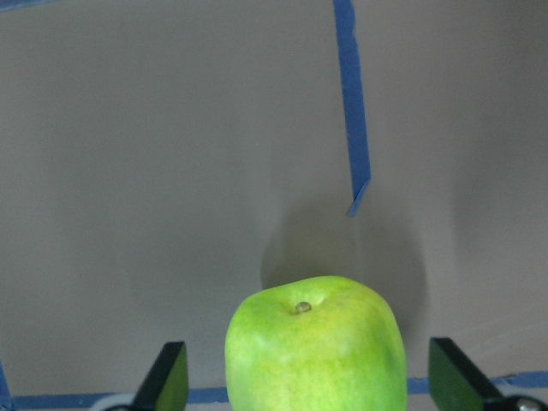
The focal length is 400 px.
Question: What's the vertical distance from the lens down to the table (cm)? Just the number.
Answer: 20.5

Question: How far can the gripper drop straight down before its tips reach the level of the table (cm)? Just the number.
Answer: 5.7

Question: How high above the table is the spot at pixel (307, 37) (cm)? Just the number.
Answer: 0.0

